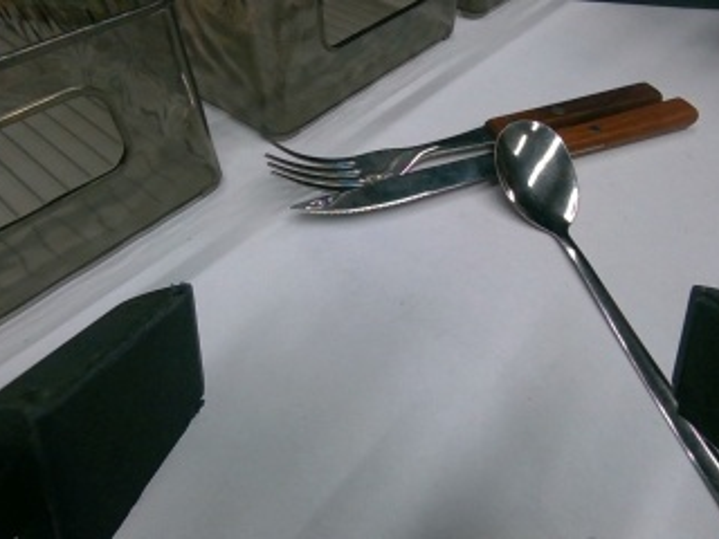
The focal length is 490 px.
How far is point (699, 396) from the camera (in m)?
0.082
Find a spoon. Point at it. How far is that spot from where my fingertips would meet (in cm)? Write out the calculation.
Where the fingertips would meet: pixel (434, 301), depth ≈ 11.4 cm
Spoon: pixel (533, 160), depth ≈ 20.3 cm
Ahead = object depth − fingertip depth = 20.3 − 11.4 = 8.9 cm
Right of the fingertips ≈ 4.9 cm
Down from the fingertips ≈ -5.3 cm
Straight-line distance = √(ahead² + right² + down²) = √(8.9² + 4.9² + (-5.3)²) = 11.5 cm
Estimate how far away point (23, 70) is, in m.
0.131
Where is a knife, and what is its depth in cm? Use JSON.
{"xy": [659, 117], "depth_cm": 23.7}
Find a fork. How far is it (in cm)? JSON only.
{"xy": [331, 174], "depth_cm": 21.0}
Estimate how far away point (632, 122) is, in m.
0.233
